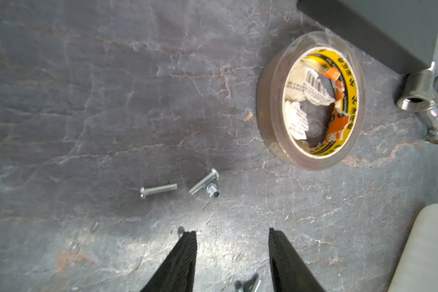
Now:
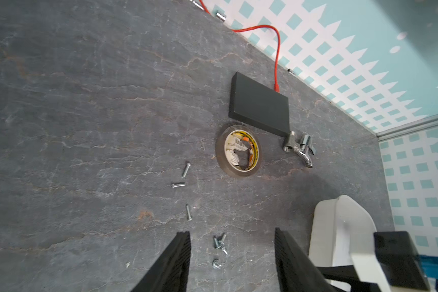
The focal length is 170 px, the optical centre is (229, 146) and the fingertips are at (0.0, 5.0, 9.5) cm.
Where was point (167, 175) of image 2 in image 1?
[129, 163]
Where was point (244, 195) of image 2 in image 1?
[305, 201]
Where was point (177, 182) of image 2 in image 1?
[153, 183]
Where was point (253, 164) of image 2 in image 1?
[341, 139]
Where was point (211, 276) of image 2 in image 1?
out of view
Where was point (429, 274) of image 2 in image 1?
out of view
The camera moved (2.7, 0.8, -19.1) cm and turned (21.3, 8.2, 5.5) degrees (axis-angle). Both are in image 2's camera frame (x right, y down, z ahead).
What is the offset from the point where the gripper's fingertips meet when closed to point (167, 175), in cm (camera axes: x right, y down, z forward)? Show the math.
In image 1: (129, 163)
Lens distortion: small
With the camera's turn undone = (129, 163) rotated by (-21.3, -8.2, -5.5) degrees = (81, 253)
Shift in x = 81 - 167 = -86 px
Pixels from centre = 81 - 229 = -148 px
Depth = (focal length * move right - pixels from centre * move ahead) / shift = (170 * 2.7 - (-148) * (-19.1)) / (-86) = (459 - 2826.8) / (-86) = -2367.8 / (-86) = 27.5 cm
Right of the camera: about -10.1 cm
Down from the camera: about 4.4 cm
From the fingertips = (right, down, depth) - fingertips = (-10.1, 4.4, 27.5) - (0.0, 5.0, 9.5) = (-10.1, -0.6, 18.0) cm
Between the fingers? no
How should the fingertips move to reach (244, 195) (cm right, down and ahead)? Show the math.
In image 1: (305, 201)
Lens distortion: small
With the camera's turn undone = (305, 201) rotated by (-21.3, -8.2, -5.5) degrees = (298, 270)
Shift in y = 270 - 195 = 75 px
Pixels from centre = 270 - 146 = 124 px
Depth = (focal length * move down - pixels from centre * move ahead) / shift = (170 * 0.8 - 124 * (-19.1)) / 75 = (136 - (-2368.4)) / 75 = 2504.4 / 75 = 33.4 cm
Right of the camera: about 2.9 cm
Down from the camera: about 9.1 cm
From the fingertips = (right, down, depth) - fingertips = (2.9, 9.1, 33.4) - (0.0, 5.0, 9.5) = (2.9, 4.1, 23.9) cm
Between the fingers? no
